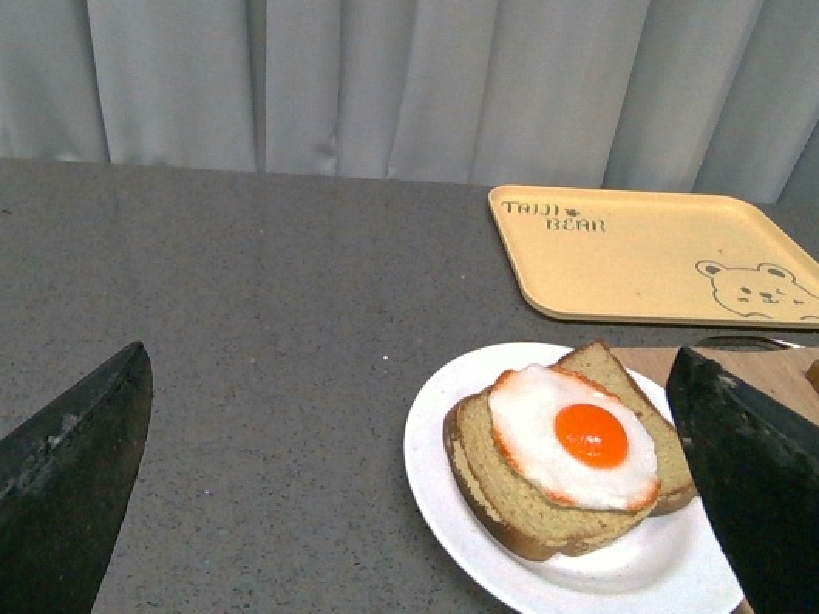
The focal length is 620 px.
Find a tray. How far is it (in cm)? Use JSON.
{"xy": [598, 254], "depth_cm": 62.6}
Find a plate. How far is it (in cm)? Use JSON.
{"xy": [621, 574], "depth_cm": 33.1}
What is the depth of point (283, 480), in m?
0.380
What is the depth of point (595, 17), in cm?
62.0
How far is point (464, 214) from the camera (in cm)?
69.0
